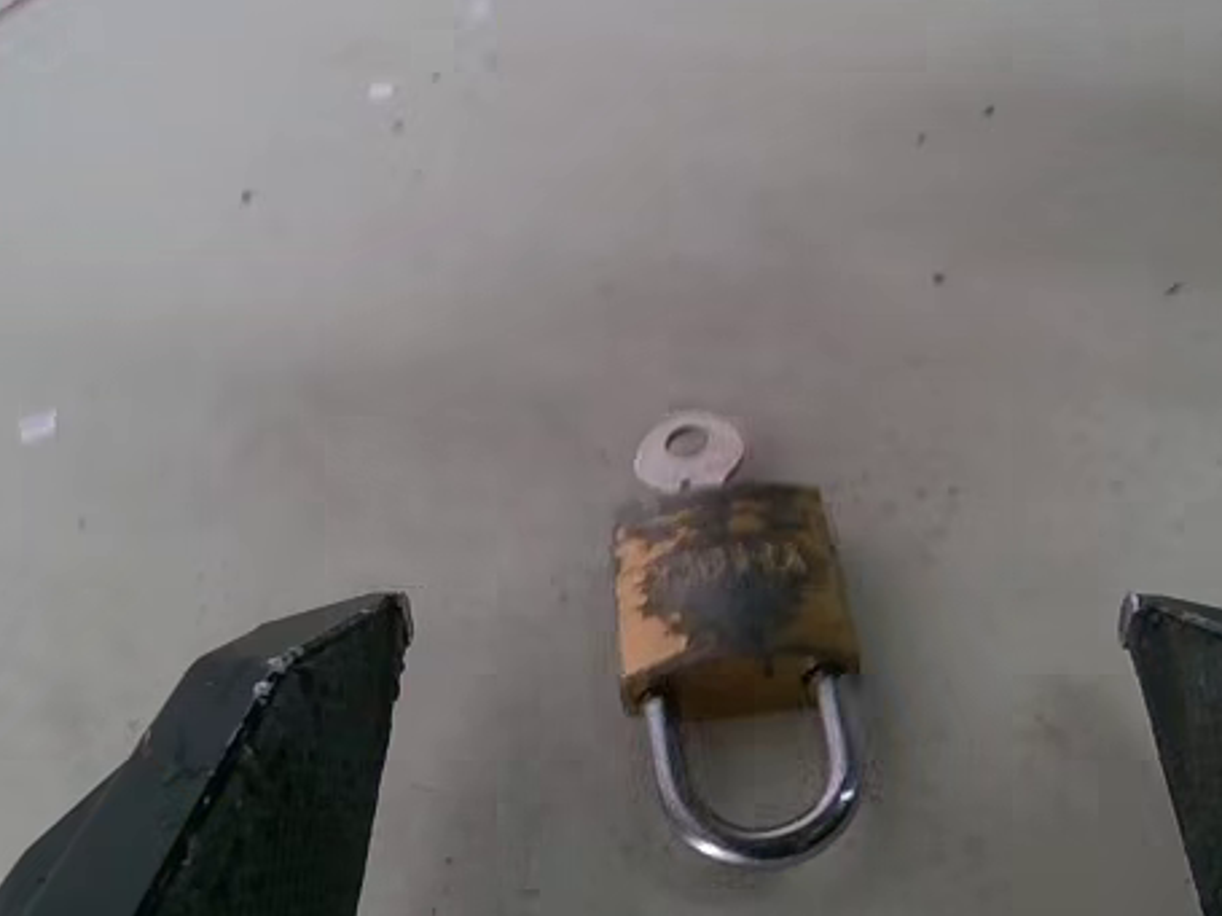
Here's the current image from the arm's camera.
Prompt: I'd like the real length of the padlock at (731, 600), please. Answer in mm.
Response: about 40 mm

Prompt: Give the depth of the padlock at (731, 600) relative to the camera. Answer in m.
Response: about 0.105 m

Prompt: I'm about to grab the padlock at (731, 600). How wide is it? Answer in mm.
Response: about 24 mm

